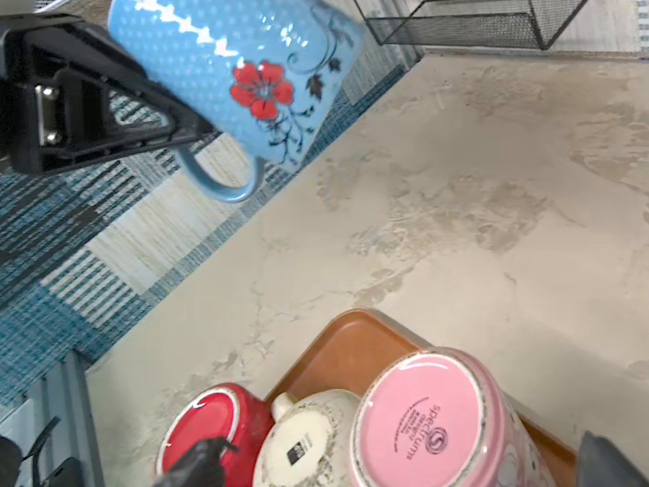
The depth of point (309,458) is 30.0 centimetres.
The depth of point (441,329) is 41.8 centimetres.
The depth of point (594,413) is 30.1 centimetres.
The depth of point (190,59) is 22.5 centimetres.
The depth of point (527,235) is 42.7 centimetres.
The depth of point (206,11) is 21.6 centimetres.
